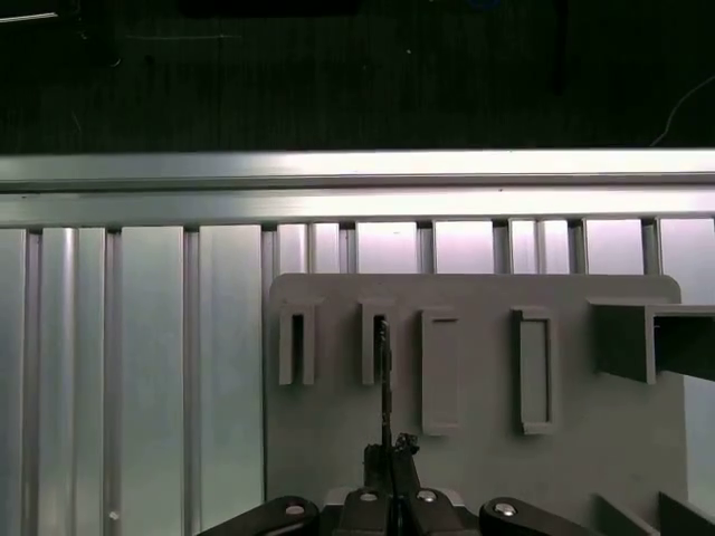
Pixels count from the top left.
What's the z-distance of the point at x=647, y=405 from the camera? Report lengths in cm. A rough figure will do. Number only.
22
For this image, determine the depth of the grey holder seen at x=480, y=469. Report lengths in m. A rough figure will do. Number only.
0.22
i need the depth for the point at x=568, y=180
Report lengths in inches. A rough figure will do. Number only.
9
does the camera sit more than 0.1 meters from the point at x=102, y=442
Yes.
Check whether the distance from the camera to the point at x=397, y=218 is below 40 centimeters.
Yes.
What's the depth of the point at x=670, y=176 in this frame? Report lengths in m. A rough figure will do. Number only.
0.23
